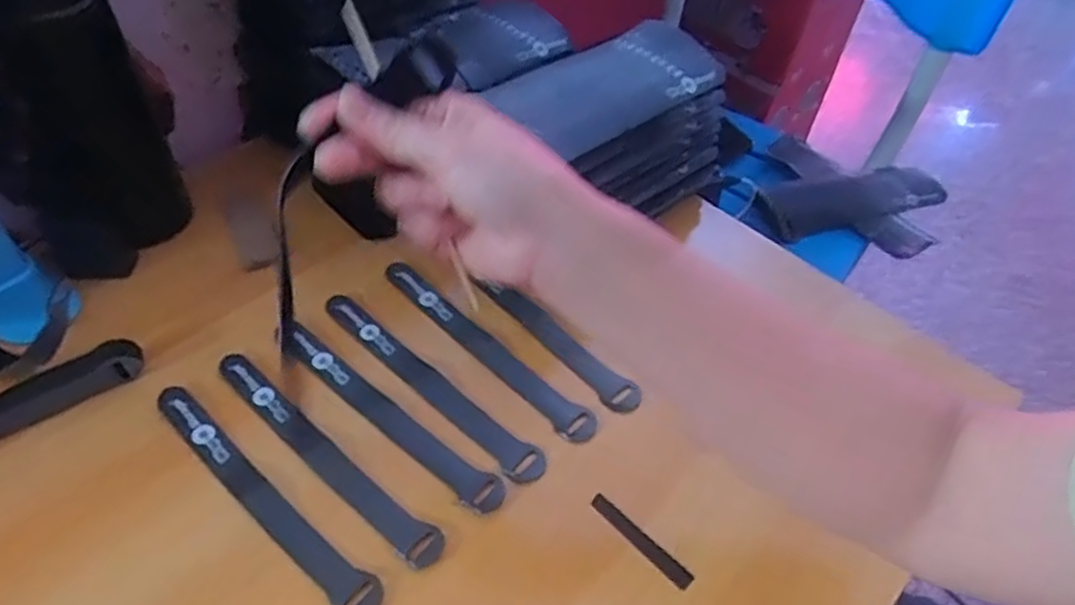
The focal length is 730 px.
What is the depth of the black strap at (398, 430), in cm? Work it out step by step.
Edges: (291, 345), (499, 504)
Physical size: about 16.6 cm
Apparent size = sqrt((499 - 291)^2 + (504 - 345)^2) = 262 px
Depth = focal length * physical size / apparent size = 730 * 16.6 / 262 = 46.3 cm
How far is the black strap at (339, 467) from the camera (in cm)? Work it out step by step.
Edges: (226, 355), (437, 559)
Physical size: about 17.8 cm
Apparent size = sqrt((437 - 226)^2 + (559 - 355)^2) = 293 px
Depth = focal length * physical size / apparent size = 730 * 17.8 / 293 = 44.3 cm
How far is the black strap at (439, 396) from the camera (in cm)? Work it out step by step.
Edges: (326, 304), (541, 476)
Physical size: about 18.2 cm
Apparent size = sqrt((541 - 326)^2 + (476 - 304)^2) = 275 px
Depth = focal length * physical size / apparent size = 730 * 18.2 / 275 = 48.3 cm
